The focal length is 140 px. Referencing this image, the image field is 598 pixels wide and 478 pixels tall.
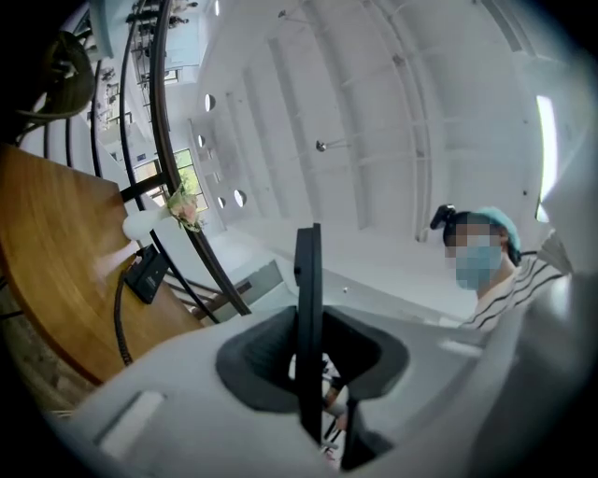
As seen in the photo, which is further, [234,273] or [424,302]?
[234,273]

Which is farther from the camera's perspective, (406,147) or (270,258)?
(270,258)

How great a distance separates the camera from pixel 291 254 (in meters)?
3.253

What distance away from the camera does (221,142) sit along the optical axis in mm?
4650

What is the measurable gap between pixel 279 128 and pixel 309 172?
5.658ft

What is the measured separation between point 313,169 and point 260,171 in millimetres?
2323

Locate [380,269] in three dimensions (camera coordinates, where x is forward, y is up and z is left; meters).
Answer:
(2.136, -0.529, -1.255)

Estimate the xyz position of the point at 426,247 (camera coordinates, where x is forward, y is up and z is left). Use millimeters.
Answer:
(2158, -197, -2280)

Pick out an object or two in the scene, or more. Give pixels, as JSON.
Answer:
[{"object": "handset", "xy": [147, 274]}]

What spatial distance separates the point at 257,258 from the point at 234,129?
488.8 cm

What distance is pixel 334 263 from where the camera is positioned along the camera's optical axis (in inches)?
101.17

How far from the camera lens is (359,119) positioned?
2246 millimetres

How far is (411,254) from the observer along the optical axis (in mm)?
2164

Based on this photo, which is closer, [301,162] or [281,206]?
[301,162]

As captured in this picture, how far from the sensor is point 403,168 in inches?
83.58

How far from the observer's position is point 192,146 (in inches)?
174.23

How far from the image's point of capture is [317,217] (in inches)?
169.44

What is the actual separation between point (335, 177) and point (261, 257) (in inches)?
120.34
